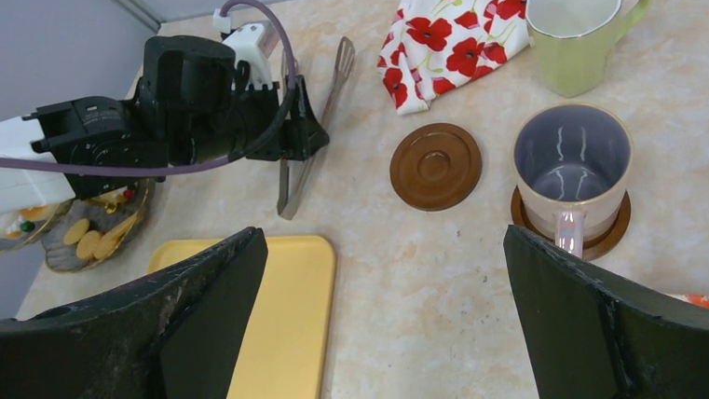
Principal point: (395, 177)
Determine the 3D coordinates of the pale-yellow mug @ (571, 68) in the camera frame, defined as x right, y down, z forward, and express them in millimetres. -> [173, -108, 395]
